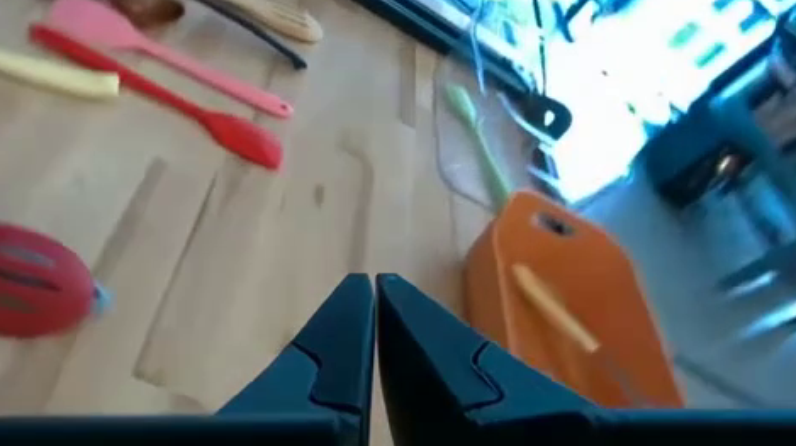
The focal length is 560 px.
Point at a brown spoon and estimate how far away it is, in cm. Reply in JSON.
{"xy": [151, 9], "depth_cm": 47.5}
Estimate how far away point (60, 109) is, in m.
0.375
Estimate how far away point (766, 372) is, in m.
2.653
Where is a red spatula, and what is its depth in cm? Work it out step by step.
Location: (238, 134)
Edge pixels: (29, 31), (281, 157)
Size in the image = √((281 − 29)² + (157 − 31)²) = 282 px
Actual size ≈ 20.6 cm
Depth = focal length × actual size / size in the image = 560 × 20.6 / 282 = 40.9 cm
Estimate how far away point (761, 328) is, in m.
2.914
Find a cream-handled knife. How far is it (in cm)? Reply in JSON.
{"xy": [87, 83], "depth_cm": 38.6}
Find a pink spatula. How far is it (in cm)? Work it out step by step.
Location: (84, 17)
Edge pixels: (53, 5), (282, 100)
Size in the image = √((282 − 53)² + (100 − 5)²) = 248 px
Actual size ≈ 19.5 cm
Depth = focal length × actual size / size in the image = 560 × 19.5 / 248 = 44.0 cm
